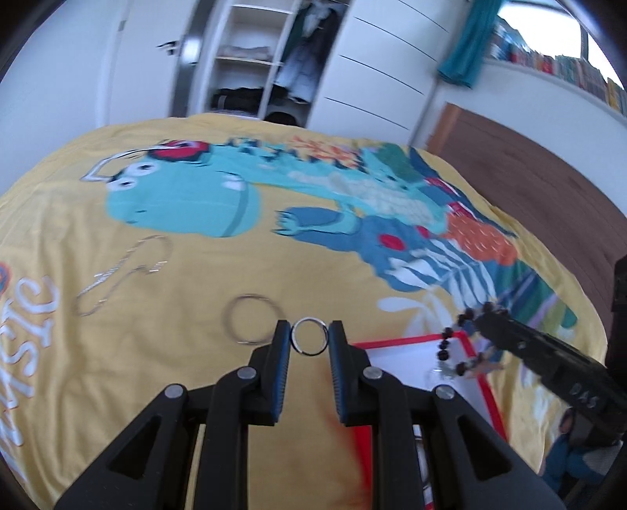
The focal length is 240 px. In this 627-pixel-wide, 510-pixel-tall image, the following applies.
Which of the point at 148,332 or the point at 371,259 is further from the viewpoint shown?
the point at 371,259

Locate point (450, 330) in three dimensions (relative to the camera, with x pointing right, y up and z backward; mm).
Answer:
(107, -51, -156)

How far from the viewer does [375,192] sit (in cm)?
65.0

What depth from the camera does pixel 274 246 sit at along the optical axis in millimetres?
368

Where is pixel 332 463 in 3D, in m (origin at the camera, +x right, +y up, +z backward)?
(0.021, -0.187, -0.169)

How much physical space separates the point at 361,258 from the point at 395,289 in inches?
3.08

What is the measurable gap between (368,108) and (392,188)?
2.920ft

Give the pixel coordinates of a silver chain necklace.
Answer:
(121, 274)

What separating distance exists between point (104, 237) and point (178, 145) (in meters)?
0.425

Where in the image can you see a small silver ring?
(310, 342)

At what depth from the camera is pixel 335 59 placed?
3.278ft

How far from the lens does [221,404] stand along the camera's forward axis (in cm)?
6.1

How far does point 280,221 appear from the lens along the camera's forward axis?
0.420 metres

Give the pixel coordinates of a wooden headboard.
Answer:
[528,165]

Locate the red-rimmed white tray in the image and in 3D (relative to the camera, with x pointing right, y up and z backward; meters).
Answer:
(407, 342), at (0.119, -0.096, -0.267)

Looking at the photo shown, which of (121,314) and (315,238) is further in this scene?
(315,238)

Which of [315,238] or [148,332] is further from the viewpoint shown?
[315,238]

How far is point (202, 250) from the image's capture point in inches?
12.44

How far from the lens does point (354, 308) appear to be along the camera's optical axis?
0.321m

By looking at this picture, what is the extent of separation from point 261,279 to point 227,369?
0.134 meters

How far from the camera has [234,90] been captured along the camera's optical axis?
117.6cm

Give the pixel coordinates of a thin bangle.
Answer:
(250,323)
